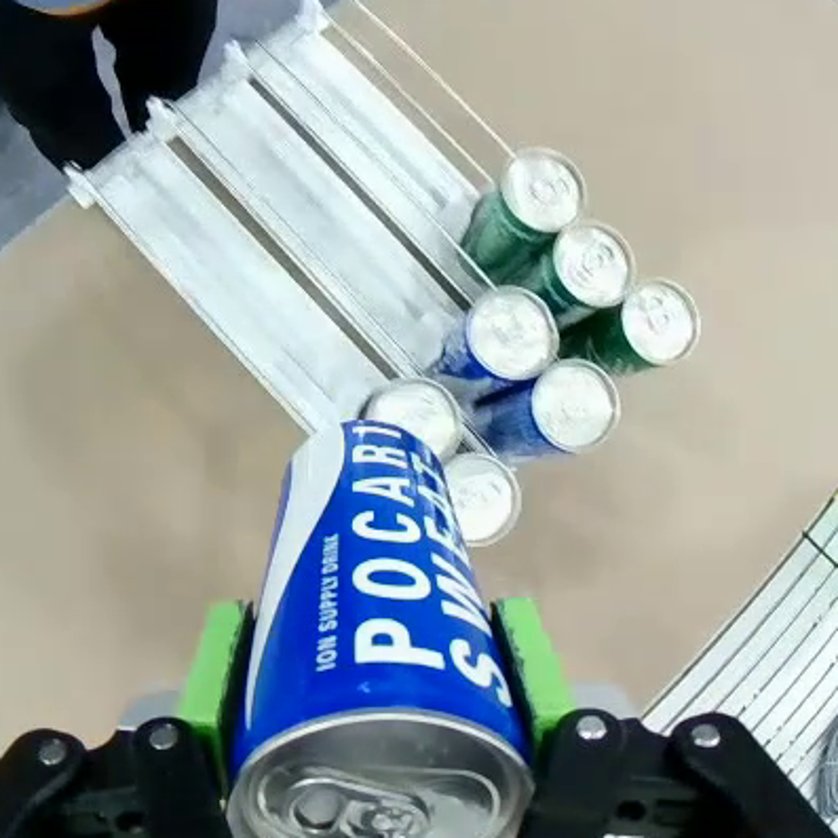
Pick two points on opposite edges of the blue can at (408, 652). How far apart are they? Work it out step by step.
Physical size: about 4.4 cm
Edge pixels: (251, 649), (498, 655)
Size in pixels = sqrt((498 - 251)^2 + (655 - 649)^2) = 247 px
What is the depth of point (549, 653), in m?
0.134
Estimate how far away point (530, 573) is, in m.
0.546
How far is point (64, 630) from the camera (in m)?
0.502
